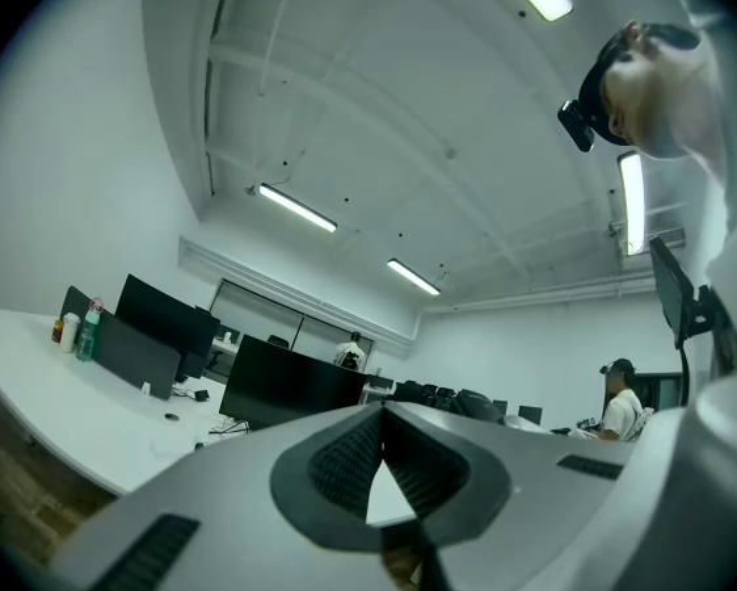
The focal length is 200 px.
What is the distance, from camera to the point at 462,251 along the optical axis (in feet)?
10.284

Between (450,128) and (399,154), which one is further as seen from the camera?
(399,154)

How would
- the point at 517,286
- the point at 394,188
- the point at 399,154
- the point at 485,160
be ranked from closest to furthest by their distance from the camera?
the point at 485,160 → the point at 399,154 → the point at 394,188 → the point at 517,286

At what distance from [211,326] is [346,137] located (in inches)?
92.02

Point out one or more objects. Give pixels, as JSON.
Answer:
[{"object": "white desk", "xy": [51, 414]}]

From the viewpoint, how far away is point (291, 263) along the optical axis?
3635mm

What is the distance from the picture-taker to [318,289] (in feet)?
12.343

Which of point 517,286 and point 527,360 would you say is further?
point 517,286

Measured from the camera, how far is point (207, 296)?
122.92 inches

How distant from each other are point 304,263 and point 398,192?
218.1 centimetres

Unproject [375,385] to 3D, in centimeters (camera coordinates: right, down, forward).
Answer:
(14.5, 193.5, 400.6)

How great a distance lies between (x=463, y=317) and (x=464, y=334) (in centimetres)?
37.9

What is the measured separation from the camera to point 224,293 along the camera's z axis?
338.8cm

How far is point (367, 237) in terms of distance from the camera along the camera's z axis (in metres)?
3.366

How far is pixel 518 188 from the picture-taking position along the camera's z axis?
5.809ft

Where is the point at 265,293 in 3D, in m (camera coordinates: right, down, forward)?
(-1.924, -0.047, 3.490)

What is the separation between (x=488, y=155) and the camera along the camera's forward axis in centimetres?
162.1

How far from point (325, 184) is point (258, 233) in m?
1.672
